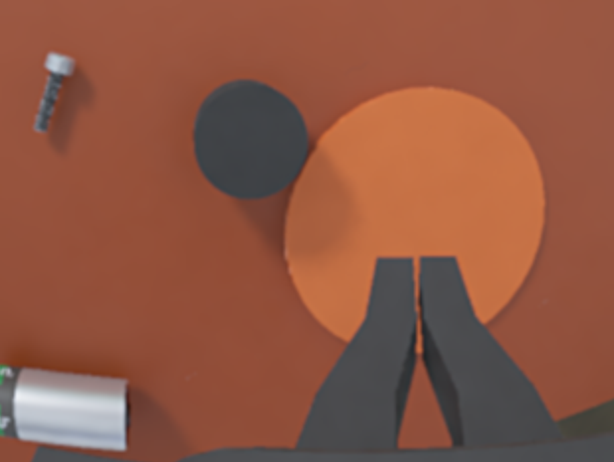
Input: What's the distance between the coaster located at x=412, y=203 and the cylinder located at x=250, y=139?
Output: ~0.069 m
Input: the depth at the battery located at x=58, y=407?
Output: ~0.187 m
Input: Check if the bolt located at x=52, y=88 is closer to camera than the coaster located at x=412, y=203.
Output: yes
Input: Going by depth from the camera, is the cylinder located at x=250, y=139 the nearer one relative to the point at x=476, y=242?
Output: yes
Input: Depth of the point at x=418, y=236 from the viewer?
Output: ~0.214 m
Input: How far back from the lens is the point at x=86, y=167?
Output: ~0.188 m
Input: Camera distance of the point at x=117, y=447?
Output: ~0.194 m
